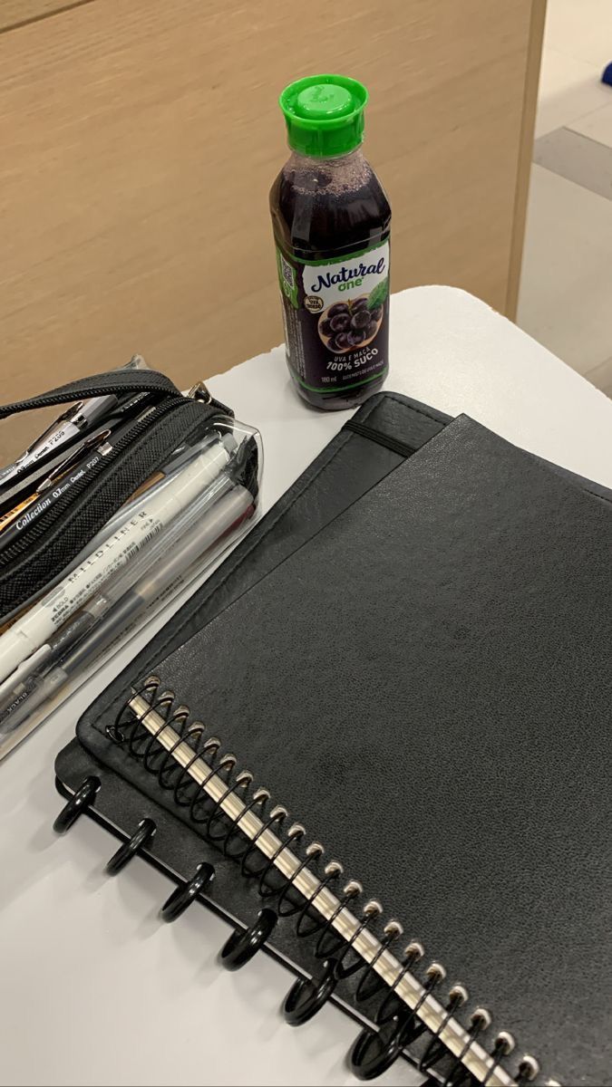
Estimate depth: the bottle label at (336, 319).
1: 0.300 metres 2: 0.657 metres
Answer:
2
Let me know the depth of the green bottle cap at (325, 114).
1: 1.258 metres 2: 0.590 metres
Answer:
2
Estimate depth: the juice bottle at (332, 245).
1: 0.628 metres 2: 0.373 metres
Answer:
1
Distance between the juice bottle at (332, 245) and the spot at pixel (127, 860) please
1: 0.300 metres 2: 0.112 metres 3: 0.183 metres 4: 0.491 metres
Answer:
1
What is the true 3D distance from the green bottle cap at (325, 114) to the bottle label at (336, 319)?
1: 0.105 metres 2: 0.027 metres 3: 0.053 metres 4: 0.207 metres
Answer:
1
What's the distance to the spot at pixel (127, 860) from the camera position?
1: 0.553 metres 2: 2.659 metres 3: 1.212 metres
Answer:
1
